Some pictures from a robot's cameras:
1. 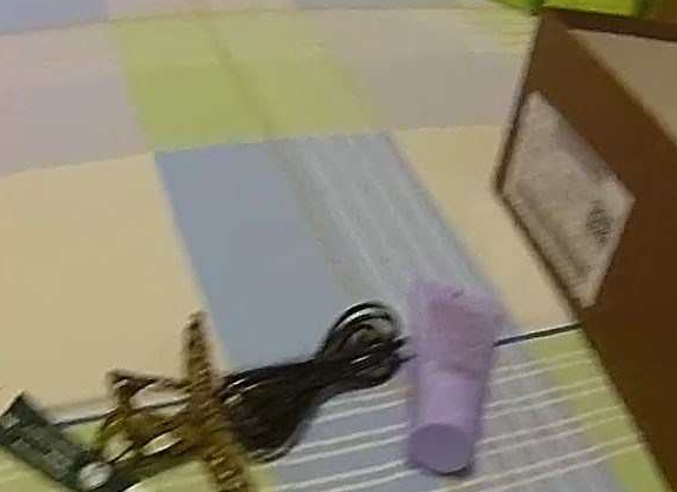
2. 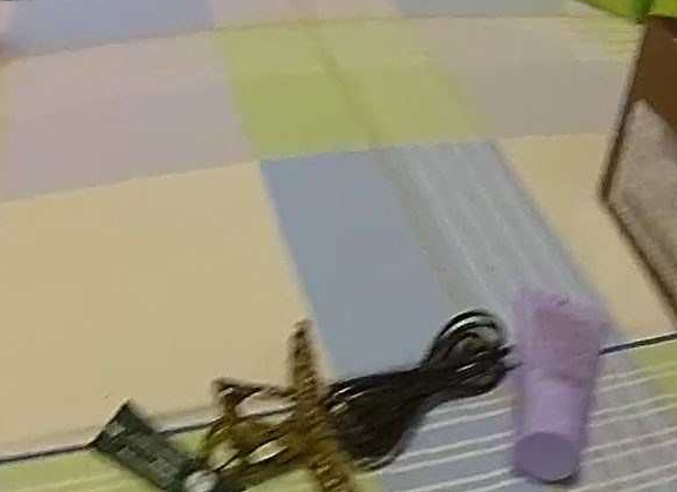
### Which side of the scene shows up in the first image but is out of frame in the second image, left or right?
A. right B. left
A. right

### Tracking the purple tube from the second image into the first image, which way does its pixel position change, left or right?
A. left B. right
A. left

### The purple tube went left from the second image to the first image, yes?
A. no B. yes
B. yes

